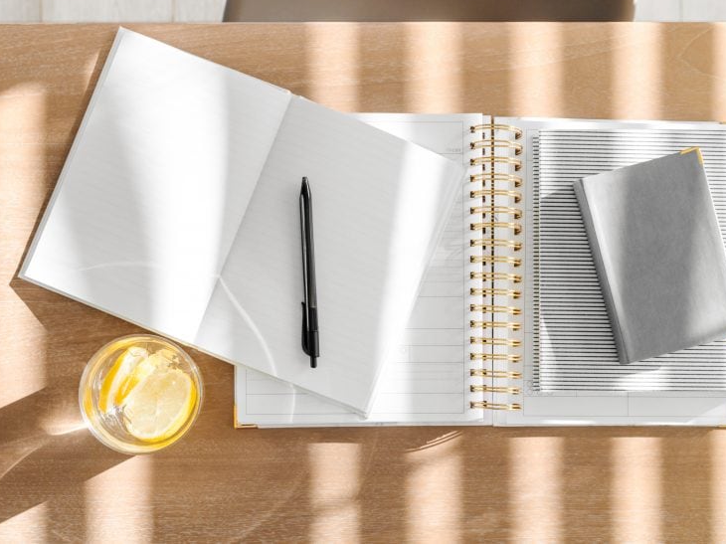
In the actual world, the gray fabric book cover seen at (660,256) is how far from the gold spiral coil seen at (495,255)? Around 12.1 cm.
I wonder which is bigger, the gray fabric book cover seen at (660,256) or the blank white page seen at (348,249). The blank white page.
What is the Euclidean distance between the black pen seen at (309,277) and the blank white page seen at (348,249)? Around 4.1 cm.
